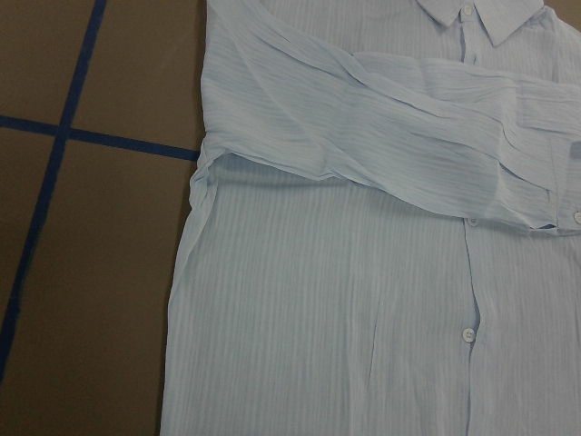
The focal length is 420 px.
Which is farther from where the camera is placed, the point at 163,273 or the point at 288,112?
the point at 288,112

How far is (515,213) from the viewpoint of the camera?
16.37 inches

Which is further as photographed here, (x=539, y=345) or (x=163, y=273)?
(x=539, y=345)

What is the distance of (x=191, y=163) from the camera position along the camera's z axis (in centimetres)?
36.4

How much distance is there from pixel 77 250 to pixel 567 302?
45.0cm

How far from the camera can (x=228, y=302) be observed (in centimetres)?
34.0

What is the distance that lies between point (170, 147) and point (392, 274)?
0.738 feet

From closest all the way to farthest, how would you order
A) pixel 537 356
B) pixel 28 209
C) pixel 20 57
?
pixel 28 209 → pixel 20 57 → pixel 537 356

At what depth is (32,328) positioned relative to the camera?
30.4 cm

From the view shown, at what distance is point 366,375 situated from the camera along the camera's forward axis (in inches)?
13.78

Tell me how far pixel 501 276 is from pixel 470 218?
0.06 meters

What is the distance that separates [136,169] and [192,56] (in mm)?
122

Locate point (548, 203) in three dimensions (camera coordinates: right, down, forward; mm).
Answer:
(267, -17, 436)

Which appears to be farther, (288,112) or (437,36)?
(437,36)

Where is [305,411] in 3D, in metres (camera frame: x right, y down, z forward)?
(0.011, 0.150, 0.331)

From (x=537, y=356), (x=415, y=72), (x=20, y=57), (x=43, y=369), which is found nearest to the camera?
(x=43, y=369)

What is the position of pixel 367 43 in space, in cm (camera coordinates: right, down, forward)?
(8.0, -18.6, 44.3)

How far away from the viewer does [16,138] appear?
0.34m

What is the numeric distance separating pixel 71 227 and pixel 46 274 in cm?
3.9

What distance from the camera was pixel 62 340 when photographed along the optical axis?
306mm

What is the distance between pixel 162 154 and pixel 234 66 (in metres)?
0.11

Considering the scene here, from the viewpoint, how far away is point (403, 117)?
1.393 feet

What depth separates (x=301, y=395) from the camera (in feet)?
1.09
